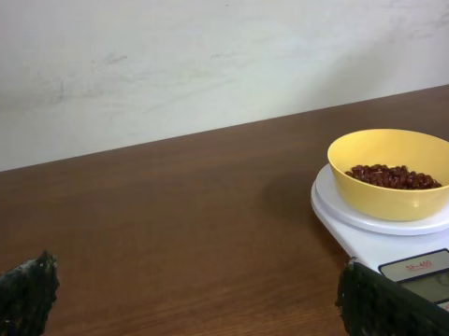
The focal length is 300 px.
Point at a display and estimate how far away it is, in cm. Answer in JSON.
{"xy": [441, 286], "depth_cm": 24.8}
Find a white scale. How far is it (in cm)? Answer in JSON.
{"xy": [436, 253], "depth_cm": 26.9}
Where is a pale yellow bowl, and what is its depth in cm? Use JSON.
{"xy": [392, 147], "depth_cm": 35.1}
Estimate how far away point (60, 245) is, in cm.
38.7
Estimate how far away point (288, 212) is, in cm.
37.9
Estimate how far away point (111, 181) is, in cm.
51.0
